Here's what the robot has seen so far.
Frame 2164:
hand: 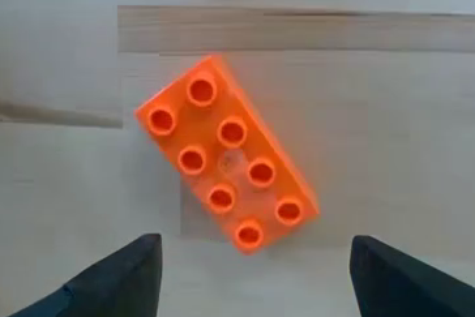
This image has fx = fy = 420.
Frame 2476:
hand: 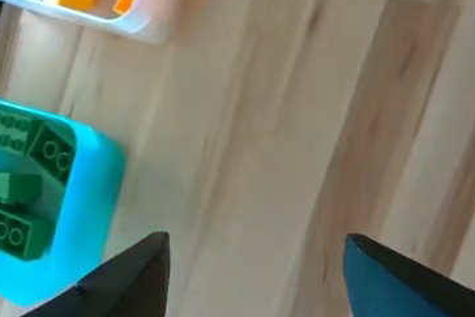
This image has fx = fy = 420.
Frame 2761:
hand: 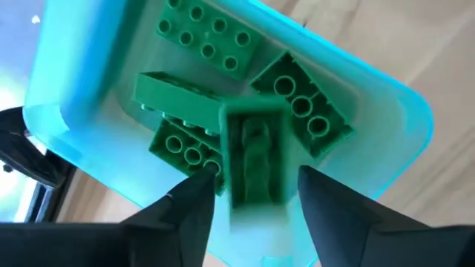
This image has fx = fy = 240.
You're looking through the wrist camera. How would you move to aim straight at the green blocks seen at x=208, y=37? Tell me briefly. Roughly 30 mm to the left and 62 mm up.
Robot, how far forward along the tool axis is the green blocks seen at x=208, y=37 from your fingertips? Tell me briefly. 64 mm or so.
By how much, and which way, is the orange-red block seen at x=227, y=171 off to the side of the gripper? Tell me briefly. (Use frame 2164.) Best guess: 9 mm to the left.
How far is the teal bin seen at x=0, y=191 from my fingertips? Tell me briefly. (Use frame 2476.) It measures 295 mm.
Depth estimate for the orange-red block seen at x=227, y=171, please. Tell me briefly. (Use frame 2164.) Close to 143 mm.
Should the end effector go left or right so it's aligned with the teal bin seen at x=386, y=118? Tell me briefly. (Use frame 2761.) Right, as far as I can tell.
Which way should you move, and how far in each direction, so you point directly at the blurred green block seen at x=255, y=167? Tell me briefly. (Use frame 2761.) Approximately 2 mm to the left and 1 mm up.
